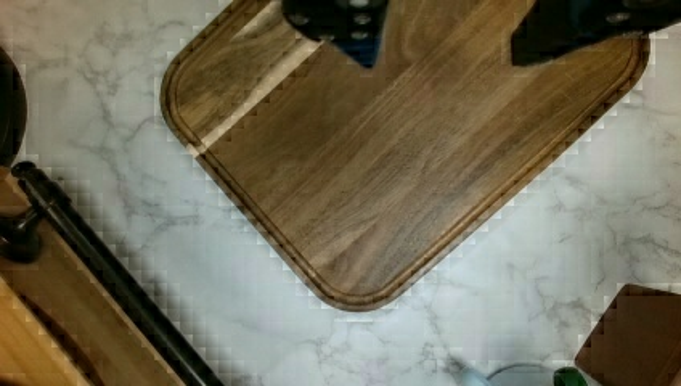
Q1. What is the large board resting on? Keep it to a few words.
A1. a white marble-look surface

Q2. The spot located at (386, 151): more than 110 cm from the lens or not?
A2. nope

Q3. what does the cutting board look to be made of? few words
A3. Wood

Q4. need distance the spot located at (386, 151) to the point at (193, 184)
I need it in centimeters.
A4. 19.0 cm

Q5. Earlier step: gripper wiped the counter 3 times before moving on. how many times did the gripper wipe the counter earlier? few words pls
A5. 3 times

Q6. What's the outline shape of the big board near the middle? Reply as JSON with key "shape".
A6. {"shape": "rectangle with rounded corners"}

